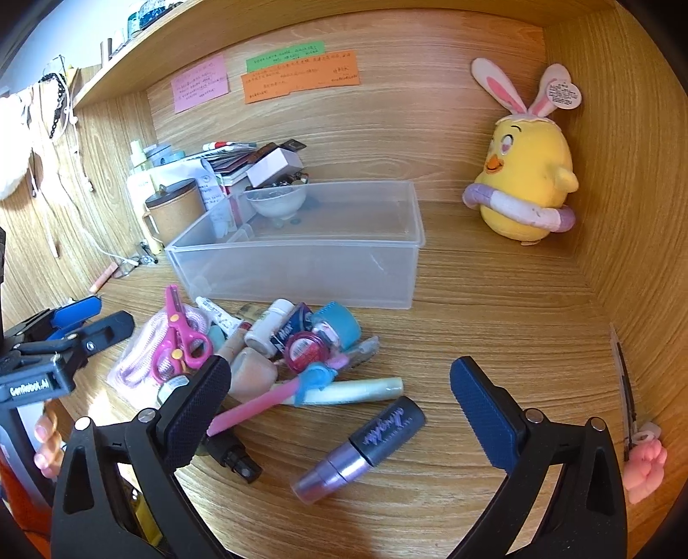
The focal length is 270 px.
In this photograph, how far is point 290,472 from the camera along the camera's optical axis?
0.137 meters

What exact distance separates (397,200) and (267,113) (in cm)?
29.0

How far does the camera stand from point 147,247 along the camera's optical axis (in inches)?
16.97

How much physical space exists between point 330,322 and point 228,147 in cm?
32.5

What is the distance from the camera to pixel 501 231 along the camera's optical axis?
293 millimetres

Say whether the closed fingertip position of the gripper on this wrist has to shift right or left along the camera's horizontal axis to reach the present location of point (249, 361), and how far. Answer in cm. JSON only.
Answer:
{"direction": "left", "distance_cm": 6.2}

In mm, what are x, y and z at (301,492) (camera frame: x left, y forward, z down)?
(21, 114, 115)

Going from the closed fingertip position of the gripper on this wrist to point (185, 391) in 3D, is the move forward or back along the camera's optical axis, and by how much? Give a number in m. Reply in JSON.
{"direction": "back", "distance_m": 0.053}

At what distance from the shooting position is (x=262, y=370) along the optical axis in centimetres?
16.7

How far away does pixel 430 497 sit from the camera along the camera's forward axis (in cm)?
11.3

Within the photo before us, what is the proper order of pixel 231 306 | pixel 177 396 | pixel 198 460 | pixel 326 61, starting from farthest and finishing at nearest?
pixel 326 61
pixel 231 306
pixel 198 460
pixel 177 396

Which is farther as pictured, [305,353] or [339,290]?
[339,290]

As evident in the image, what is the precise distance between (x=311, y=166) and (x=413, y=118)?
0.642 feet

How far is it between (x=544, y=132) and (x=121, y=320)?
440 millimetres

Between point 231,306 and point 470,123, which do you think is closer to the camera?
point 231,306

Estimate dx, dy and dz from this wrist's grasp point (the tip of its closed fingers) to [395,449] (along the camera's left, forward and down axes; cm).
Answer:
(-3.2, 0.2, 6.0)

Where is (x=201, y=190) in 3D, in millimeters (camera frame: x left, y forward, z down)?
(231, 382, -159)

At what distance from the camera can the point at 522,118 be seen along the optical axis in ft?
0.739

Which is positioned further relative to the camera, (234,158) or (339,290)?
(234,158)

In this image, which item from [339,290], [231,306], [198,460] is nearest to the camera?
[198,460]

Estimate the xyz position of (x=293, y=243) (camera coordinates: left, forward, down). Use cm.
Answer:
(3.7, 21.3, -3.4)

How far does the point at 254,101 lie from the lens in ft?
1.232

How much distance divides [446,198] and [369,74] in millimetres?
248

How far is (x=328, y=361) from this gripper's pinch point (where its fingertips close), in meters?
0.059

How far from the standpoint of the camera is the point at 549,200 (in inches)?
8.83

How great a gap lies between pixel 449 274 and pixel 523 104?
0.925 ft

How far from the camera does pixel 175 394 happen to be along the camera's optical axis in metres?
0.074
